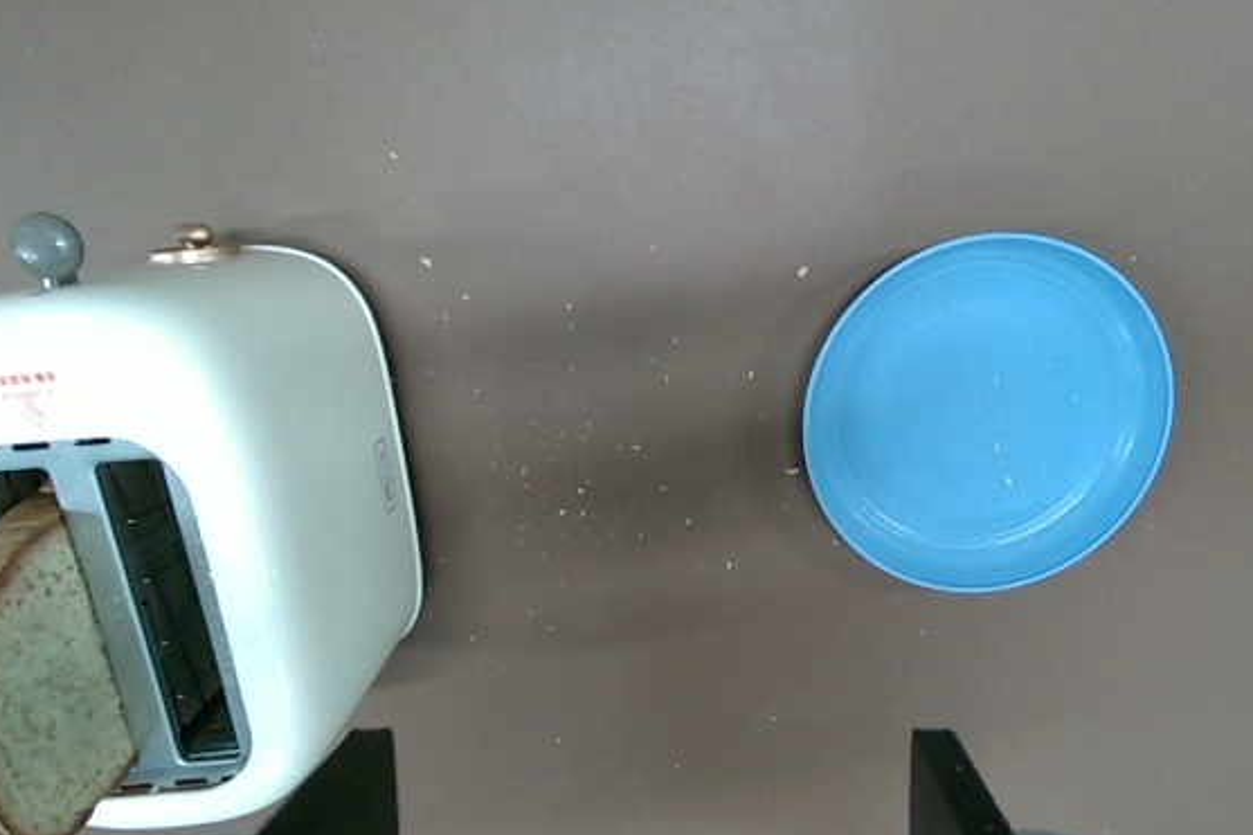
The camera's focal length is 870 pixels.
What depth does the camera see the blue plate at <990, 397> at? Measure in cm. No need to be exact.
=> 48 cm
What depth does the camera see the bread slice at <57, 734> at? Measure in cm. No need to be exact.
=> 31 cm
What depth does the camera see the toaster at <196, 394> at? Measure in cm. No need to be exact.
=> 31 cm
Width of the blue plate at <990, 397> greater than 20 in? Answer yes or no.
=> no
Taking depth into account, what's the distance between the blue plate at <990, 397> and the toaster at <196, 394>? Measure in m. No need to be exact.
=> 0.38 m
